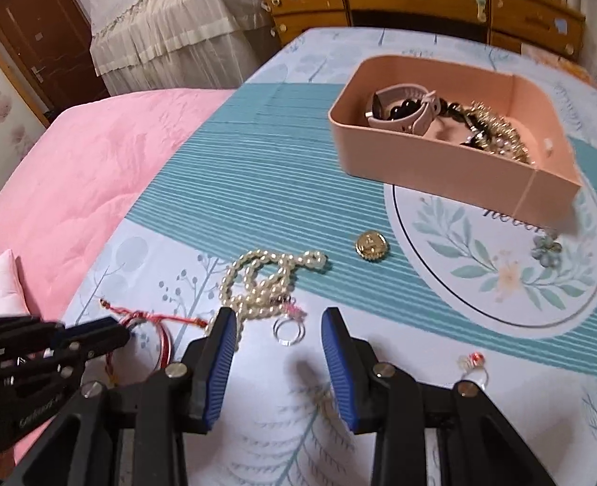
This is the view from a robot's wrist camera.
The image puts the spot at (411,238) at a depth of 6.8 inches.
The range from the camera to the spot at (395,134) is 6.2 inches.
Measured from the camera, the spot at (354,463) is 4.4 inches away.
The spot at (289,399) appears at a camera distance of 5.5 inches.
